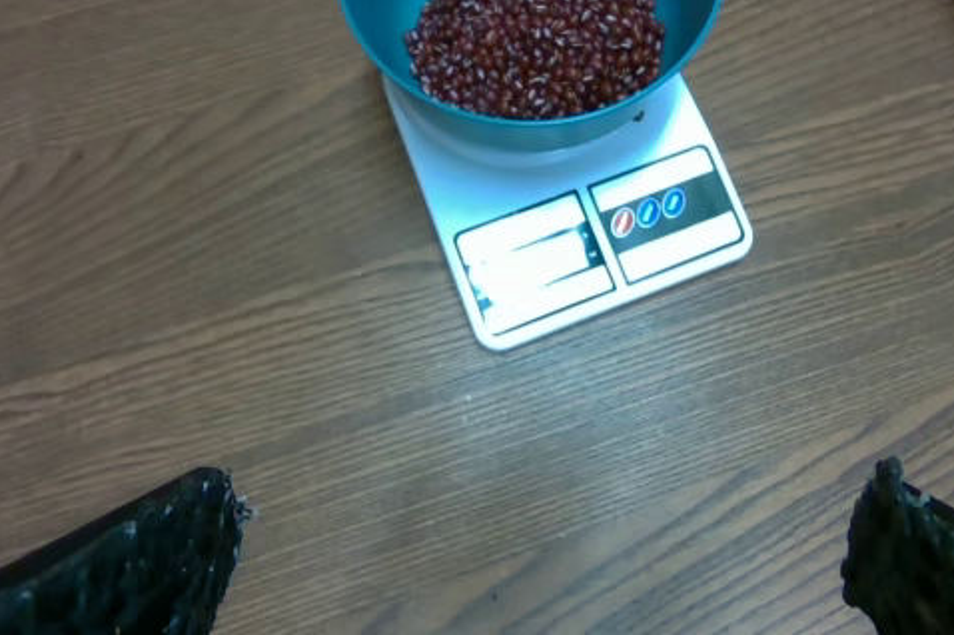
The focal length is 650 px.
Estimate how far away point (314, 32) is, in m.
0.380
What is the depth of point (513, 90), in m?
0.308
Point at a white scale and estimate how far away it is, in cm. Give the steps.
Position in the image: (581, 226)
Edges: (433, 220), (700, 119)
Size in pixels = √((700 - 433)² + (220 - 119)²) = 285 px
True size ≈ 15.0 cm
Depth = focal length · true size / size in pixels = 650 · 15.0 / 285 = 34.2 cm
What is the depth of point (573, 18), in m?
0.320
